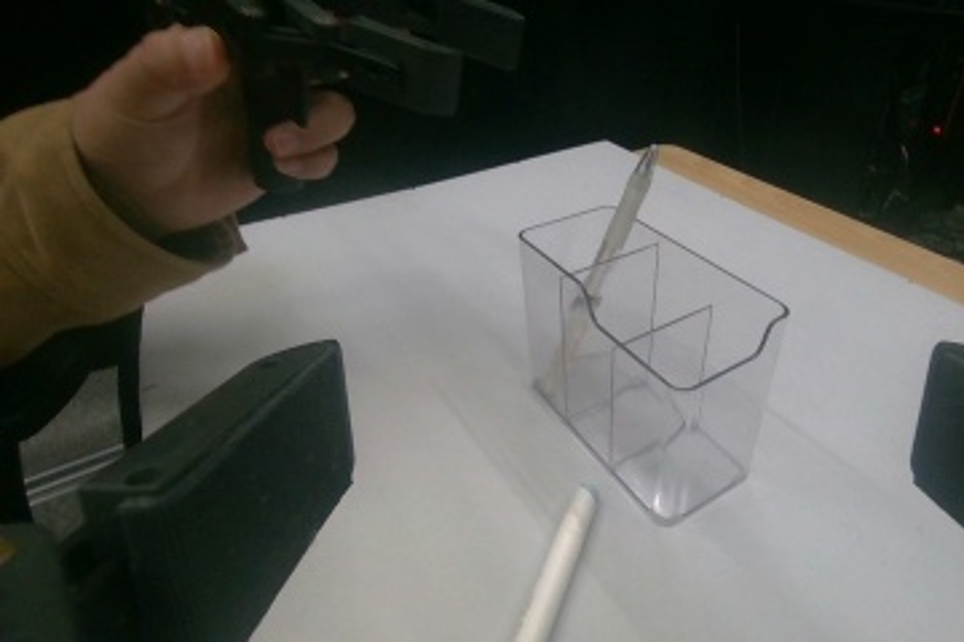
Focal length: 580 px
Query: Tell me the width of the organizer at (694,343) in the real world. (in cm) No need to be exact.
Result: From the image, the width of the organizer at (694,343) is estimated at 15 cm.
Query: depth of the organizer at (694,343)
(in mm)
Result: Relative to the camera, the organizer at (694,343) sits at a depth of 281 mm.
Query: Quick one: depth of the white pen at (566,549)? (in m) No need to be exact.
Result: The distance from the camera to the white pen at (566,549) is 0.25 m.
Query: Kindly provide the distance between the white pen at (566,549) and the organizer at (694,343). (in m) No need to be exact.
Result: Taking depth into account, the white pen at (566,549) and the organizer at (694,343) are 0.11 m apart.
